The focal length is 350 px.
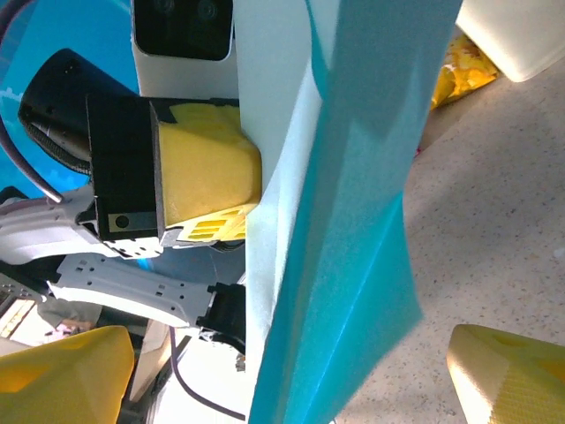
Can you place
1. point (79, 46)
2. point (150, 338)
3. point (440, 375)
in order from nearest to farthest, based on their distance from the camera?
point (440, 375) < point (79, 46) < point (150, 338)

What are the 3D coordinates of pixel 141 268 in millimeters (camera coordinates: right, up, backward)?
(-190, -71, -461)

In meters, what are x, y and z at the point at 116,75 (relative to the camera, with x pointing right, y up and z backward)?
(-0.307, 0.257, -0.630)

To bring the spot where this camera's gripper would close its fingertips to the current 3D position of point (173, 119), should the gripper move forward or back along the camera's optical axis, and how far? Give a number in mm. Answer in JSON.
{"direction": "forward", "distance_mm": 19}

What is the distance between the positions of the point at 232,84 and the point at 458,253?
0.311 m

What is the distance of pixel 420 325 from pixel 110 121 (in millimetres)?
345

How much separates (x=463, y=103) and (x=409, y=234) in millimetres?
209

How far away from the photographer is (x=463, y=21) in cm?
38.9

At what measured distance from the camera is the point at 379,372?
377 millimetres

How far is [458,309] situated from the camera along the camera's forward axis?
336mm

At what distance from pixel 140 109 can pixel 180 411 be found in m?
0.784

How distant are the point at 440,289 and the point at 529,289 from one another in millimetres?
87

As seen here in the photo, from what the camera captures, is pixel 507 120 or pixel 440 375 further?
pixel 507 120

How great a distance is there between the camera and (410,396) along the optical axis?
33.3 centimetres

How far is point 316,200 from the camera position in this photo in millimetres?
77

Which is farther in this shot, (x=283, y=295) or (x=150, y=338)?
(x=150, y=338)

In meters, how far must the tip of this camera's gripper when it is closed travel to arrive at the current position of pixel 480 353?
0.046

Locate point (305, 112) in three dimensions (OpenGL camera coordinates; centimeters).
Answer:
(0.4, 2.2, -7.3)

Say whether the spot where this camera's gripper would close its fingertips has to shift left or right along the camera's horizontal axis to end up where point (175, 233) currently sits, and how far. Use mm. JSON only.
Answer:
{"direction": "left", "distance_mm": 38}

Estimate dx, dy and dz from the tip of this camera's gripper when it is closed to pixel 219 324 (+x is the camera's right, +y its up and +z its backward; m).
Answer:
(-0.086, -0.109, -0.362)

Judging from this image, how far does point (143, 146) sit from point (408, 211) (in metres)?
0.391

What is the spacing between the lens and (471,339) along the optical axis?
83mm

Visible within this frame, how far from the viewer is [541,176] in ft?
1.095

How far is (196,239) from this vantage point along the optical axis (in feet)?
0.428

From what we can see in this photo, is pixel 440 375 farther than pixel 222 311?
No

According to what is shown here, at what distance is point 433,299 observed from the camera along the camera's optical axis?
14.44 inches

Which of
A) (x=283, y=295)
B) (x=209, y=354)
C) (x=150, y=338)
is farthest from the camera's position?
(x=150, y=338)
